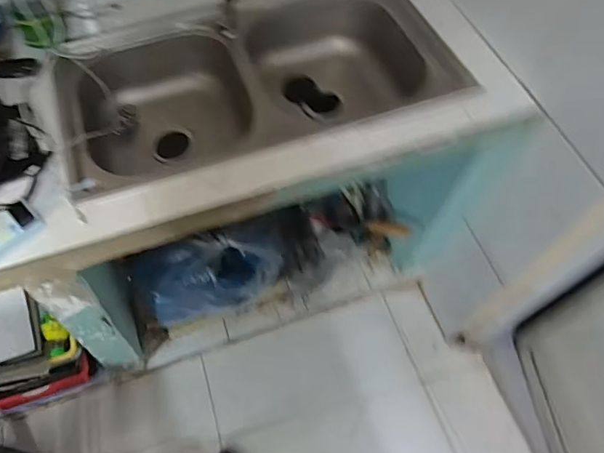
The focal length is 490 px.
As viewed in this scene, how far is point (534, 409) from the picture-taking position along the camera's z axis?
1459 millimetres

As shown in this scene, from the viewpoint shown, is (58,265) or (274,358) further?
(274,358)

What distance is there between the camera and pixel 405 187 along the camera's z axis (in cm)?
128.3

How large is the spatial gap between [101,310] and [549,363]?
1140mm

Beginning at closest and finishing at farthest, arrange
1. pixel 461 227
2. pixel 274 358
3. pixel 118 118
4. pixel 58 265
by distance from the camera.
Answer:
pixel 58 265 → pixel 118 118 → pixel 461 227 → pixel 274 358

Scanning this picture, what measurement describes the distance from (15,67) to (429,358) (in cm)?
129.2

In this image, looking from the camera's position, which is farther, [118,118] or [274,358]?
[274,358]

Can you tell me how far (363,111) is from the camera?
1095 millimetres

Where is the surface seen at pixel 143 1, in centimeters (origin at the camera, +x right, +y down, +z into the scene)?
(-35.0, -49.9, 101.5)

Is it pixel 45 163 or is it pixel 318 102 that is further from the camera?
pixel 318 102

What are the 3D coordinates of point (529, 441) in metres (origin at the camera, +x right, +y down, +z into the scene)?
(0.594, 0.571, 1.469)

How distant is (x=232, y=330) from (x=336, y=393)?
33.1 cm

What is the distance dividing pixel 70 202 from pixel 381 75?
0.698 metres

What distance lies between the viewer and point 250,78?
0.919 metres

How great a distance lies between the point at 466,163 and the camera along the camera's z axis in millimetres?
1090

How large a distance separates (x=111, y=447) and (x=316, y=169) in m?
1.013

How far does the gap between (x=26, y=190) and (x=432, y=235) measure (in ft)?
3.212

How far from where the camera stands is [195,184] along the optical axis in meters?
0.821

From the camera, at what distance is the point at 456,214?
1224 millimetres

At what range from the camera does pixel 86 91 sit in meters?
0.935

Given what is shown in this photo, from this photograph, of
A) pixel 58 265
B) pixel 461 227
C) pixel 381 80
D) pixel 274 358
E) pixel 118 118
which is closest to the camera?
pixel 58 265

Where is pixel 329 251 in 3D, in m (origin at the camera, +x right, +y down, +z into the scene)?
(0.066, 0.063, 1.319)

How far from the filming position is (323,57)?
1.106 m
